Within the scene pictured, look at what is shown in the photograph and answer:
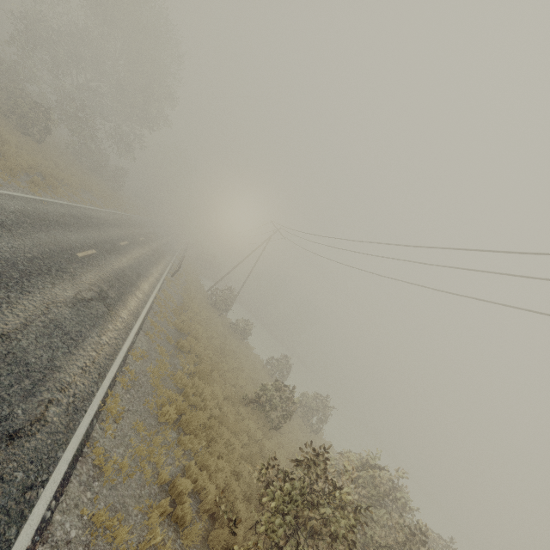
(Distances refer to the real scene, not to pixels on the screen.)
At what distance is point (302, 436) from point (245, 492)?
10.8 meters

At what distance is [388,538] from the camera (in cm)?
900

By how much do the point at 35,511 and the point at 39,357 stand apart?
3123mm

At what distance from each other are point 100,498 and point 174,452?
2572 millimetres

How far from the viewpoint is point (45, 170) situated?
704 inches

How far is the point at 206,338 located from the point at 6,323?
12.8 metres

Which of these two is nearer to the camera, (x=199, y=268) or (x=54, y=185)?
(x=54, y=185)

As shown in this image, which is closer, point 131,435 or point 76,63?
point 131,435

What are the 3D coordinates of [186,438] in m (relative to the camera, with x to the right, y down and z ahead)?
(-2.51, 4.67, 7.84)

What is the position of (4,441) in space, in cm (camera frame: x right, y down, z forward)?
(-418, 257, 425)

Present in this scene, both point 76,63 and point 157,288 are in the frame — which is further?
point 76,63

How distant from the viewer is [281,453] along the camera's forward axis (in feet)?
41.5

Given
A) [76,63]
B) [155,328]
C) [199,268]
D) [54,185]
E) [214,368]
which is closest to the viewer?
[155,328]

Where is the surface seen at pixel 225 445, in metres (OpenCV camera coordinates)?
(-1.76, 6.08, 9.80)

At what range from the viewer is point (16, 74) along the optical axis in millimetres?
27297

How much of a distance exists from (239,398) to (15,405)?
10.6m

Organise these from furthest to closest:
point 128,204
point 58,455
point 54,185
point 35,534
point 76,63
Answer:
point 128,204 → point 76,63 → point 54,185 → point 58,455 → point 35,534

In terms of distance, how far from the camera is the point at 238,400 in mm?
12875

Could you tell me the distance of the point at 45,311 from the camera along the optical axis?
726 centimetres

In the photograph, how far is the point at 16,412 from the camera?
4730 millimetres
